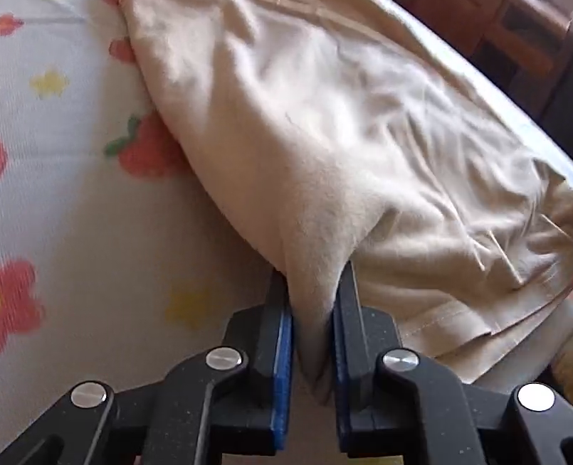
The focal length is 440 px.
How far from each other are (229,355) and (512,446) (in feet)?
0.184

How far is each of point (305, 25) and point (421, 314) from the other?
0.246 metres

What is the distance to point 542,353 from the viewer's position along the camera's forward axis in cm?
20.9

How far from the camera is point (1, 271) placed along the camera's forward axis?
0.150 m

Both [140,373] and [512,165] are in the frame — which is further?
[512,165]

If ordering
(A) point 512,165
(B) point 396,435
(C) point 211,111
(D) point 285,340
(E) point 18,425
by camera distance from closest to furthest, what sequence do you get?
1. (B) point 396,435
2. (D) point 285,340
3. (E) point 18,425
4. (C) point 211,111
5. (A) point 512,165

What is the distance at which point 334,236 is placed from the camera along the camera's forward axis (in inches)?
4.53

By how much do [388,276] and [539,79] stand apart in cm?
125.2

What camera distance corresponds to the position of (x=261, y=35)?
28.0cm

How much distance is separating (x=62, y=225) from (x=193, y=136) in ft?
0.233

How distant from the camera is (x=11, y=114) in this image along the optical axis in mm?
198

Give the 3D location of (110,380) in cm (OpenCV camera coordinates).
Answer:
(-6.2, 5.4, 14.1)

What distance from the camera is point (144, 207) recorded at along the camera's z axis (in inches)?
7.57

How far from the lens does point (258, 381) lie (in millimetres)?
80

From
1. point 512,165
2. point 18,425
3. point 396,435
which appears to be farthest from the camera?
point 512,165

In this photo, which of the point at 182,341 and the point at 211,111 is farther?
the point at 211,111

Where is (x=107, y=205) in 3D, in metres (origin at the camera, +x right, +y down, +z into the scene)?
(-0.080, -0.010, 0.186)

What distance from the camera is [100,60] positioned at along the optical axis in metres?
0.245

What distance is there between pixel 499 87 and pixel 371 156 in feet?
4.074

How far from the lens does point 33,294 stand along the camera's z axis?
0.150 metres

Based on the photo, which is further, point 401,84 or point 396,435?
point 401,84

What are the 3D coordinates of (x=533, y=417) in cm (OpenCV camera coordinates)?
(4.2, 3.4, 6.3)

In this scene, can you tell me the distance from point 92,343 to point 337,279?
0.097 m
